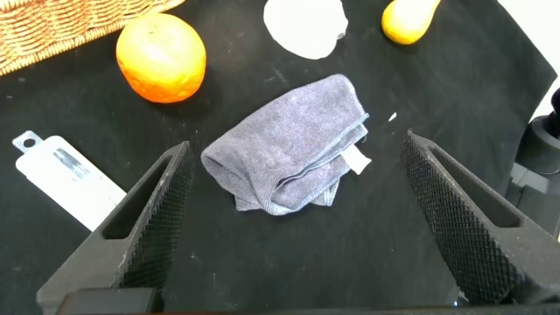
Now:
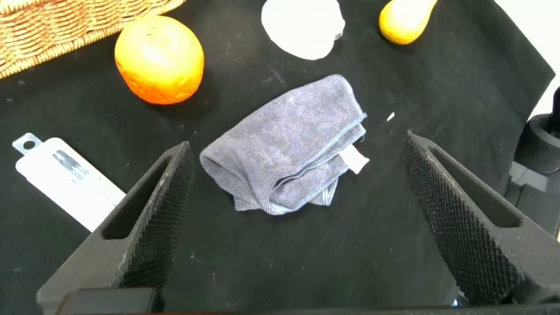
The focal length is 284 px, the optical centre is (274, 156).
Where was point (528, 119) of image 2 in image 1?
[530, 120]
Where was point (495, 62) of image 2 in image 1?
[498, 63]
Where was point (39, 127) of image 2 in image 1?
[39, 125]
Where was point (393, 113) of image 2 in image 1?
[395, 113]
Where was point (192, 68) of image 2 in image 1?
[194, 67]
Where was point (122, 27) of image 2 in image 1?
[123, 24]
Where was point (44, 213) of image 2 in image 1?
[44, 211]
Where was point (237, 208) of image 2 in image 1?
[238, 208]
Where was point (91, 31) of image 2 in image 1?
[92, 29]
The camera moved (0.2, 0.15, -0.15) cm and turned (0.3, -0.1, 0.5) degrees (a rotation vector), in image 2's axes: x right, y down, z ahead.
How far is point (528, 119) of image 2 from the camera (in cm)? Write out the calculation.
Same point in image 1: (530, 120)
Lens distortion: small
With the camera's turn undone = (530, 120) rotated by (-0.3, 0.1, -0.5) degrees = (530, 119)
Parallax in x = 530 - 528 = 2 px, too small to triangulate
Estimated depth ≈ 50.9 cm
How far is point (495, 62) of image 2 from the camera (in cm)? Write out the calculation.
Same point in image 1: (498, 63)
Lens distortion: small
With the camera's turn undone = (498, 63) rotated by (-0.3, 0.1, -0.5) degrees = (498, 63)
Parallax in x = 498 - 495 = 3 px, too small to triangulate
Estimated depth ≈ 52.9 cm
